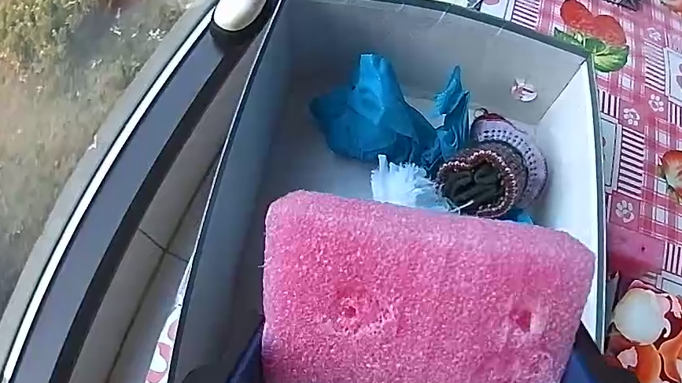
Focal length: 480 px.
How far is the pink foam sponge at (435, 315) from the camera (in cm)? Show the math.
Physical size ≈ 6.7 cm
Edge pixels: (263, 289), (573, 336)
Size in pixels = √((573 - 263)² + (336 - 289)²) = 314 px
Distance = focal length × physical size / size in pixels = 480 × 6.7 / 314 = 10.2 cm
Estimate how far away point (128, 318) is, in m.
0.733
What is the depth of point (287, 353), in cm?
10.1
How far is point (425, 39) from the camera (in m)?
0.310
